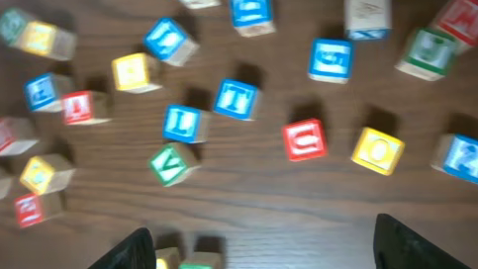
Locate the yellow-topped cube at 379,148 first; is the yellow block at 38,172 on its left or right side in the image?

left

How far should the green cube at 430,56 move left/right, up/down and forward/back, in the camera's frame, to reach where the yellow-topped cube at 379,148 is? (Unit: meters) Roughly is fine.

left 0.04 metres / down 0.07 metres / forward 0.01 metres

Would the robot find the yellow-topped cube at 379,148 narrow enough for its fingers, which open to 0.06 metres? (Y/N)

Y

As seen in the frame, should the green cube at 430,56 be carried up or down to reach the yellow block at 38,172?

down

